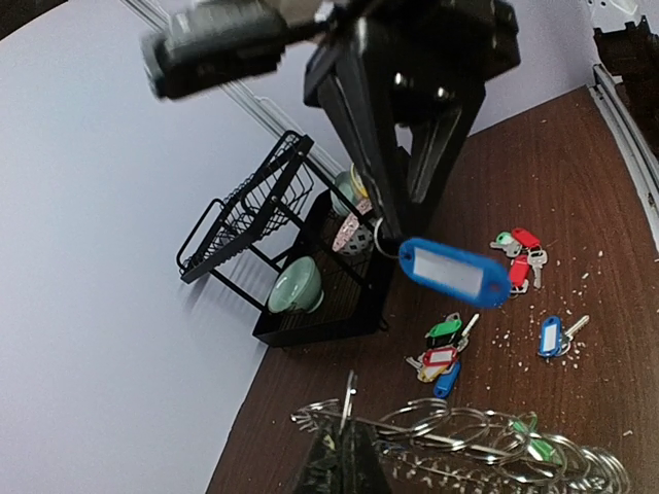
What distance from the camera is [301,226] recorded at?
1.423ft

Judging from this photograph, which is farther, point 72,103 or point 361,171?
point 72,103

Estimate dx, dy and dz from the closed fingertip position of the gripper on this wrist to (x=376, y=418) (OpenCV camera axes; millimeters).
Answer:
(45, 151, 311)

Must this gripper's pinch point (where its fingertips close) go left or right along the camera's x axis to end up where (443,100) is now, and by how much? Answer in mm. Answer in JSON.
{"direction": "right", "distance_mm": 42}

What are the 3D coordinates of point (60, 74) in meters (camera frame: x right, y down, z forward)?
(-0.605, -0.396, 0.509)

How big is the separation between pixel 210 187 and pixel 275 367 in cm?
41.3

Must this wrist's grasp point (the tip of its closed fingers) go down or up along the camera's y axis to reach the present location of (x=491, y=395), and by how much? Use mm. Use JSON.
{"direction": "down", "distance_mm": 91}

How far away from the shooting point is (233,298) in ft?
2.309

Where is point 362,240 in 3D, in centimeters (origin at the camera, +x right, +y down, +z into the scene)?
(3.8, -2.8, 57.0)

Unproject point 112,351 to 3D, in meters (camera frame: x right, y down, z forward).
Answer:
(-0.404, 0.168, 0.512)

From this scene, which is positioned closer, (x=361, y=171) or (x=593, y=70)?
(x=361, y=171)

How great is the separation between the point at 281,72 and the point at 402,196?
0.773m

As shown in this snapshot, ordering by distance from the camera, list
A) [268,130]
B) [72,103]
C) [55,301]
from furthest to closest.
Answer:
[268,130] > [72,103] > [55,301]

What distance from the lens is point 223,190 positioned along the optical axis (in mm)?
749

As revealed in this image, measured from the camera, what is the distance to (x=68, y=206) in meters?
0.507

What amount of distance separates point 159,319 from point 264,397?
0.813 feet

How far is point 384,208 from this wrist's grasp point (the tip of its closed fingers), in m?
0.088

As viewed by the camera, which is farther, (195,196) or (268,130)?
(268,130)

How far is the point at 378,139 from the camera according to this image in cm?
12.7

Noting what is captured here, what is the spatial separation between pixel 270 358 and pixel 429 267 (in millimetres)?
618

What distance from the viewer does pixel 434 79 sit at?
126mm

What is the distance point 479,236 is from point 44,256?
0.726 meters

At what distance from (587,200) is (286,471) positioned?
561mm

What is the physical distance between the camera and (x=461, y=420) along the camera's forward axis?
32.1 cm

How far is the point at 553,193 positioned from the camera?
413 millimetres

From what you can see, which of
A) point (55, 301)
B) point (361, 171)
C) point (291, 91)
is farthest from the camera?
point (291, 91)

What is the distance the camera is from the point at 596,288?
293mm
